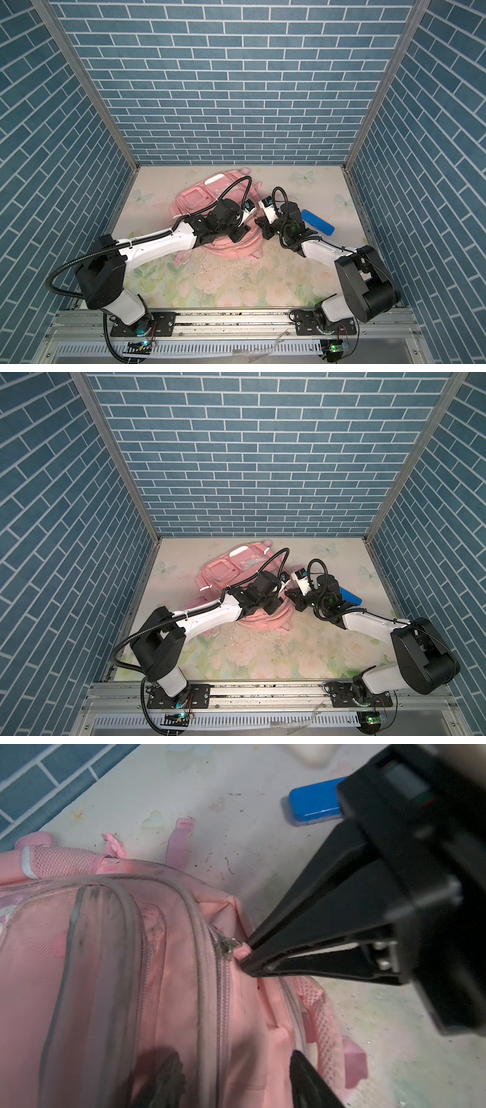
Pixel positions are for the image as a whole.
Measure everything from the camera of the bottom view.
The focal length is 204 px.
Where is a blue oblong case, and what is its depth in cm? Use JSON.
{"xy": [313, 805], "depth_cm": 27.4}
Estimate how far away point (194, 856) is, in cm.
29.0
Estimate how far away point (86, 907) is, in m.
0.14
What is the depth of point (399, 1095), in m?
0.19
